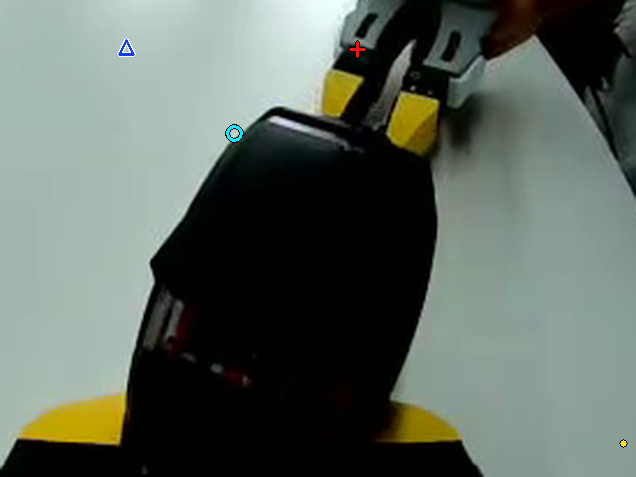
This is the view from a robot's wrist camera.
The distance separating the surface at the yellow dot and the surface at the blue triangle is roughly 34.1cm.
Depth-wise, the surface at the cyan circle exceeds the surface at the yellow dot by 8.0cm.
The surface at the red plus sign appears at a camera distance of 25.2cm.
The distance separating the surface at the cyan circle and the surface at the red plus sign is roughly 8.2cm.
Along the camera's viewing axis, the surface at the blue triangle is 27.7cm out.
